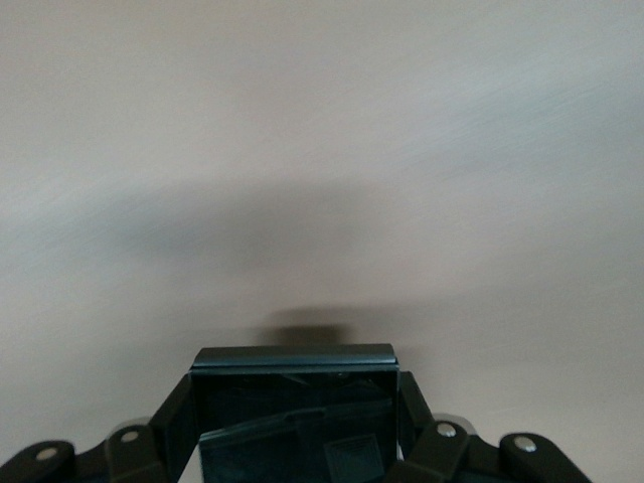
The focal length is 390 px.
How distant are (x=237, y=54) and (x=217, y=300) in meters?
0.107

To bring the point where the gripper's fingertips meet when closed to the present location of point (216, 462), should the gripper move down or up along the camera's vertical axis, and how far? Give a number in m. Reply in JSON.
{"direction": "down", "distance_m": 0.022}

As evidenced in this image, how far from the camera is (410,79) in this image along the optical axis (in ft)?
0.527

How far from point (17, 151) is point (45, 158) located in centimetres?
1.3

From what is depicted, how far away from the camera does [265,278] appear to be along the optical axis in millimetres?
177

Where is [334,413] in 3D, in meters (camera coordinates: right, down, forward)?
(0.004, 0.062, 0.141)

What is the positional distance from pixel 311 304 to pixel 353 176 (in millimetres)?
60

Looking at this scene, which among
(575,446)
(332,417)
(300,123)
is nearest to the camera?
(332,417)

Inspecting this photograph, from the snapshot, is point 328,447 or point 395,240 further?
point 395,240

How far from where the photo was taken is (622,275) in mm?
172

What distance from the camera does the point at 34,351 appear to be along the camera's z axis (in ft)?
0.611

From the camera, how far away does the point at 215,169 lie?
16.9 centimetres

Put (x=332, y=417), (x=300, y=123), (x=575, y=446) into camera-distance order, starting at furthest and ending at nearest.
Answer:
(x=575, y=446)
(x=300, y=123)
(x=332, y=417)

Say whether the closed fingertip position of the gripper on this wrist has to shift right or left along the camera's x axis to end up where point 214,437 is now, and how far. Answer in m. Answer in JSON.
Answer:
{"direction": "left", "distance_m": 0.030}

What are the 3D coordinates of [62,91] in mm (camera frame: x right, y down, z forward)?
(-112, -65, 165)

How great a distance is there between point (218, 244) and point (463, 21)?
0.454 ft

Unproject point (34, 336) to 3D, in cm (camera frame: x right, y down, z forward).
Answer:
(-13.9, 4.5, 18.5)

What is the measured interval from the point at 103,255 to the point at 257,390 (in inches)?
3.84

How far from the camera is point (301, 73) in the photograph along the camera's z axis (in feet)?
0.529

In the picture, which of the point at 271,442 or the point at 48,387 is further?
the point at 48,387

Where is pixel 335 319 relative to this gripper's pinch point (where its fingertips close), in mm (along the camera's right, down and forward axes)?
(16, -25, 15)

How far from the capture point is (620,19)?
0.506 feet

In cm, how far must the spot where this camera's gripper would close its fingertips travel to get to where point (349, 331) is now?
3.3

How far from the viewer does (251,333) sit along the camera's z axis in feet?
0.595

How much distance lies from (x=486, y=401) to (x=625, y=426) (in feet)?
0.220

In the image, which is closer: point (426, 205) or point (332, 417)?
point (332, 417)

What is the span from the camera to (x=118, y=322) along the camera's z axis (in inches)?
7.18
